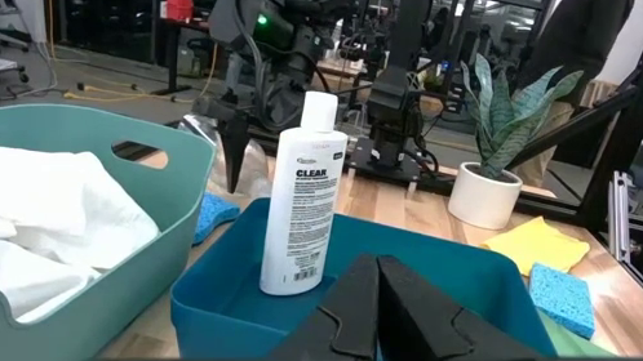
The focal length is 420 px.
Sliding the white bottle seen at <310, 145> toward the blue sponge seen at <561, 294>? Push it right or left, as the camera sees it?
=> Right
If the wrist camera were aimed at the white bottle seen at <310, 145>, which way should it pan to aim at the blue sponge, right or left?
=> Right
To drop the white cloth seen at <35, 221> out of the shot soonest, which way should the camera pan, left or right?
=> Right
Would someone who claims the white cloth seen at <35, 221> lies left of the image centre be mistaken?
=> No
